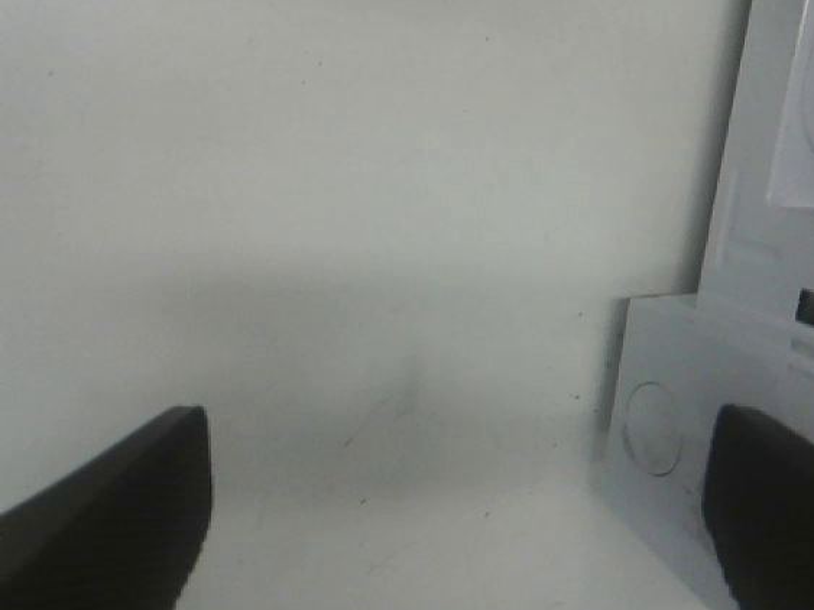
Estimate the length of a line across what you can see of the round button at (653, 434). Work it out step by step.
Real size ≈ 3.6 cm
Endpoints: (653, 383), (653, 474)
Size in the image = 474 − 383 = 91 px
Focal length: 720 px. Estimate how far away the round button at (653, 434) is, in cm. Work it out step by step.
Distance = focal length × real size / size in the image = 720 × 3.6 / 91 = 28.5 cm
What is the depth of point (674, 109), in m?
0.32
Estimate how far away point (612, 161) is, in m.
0.31
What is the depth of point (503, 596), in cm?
34.0
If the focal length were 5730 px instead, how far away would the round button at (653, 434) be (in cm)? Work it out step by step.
Distance = focal length × real size / size in the image = 5730 × 3.6 / 91 = 226.7 cm
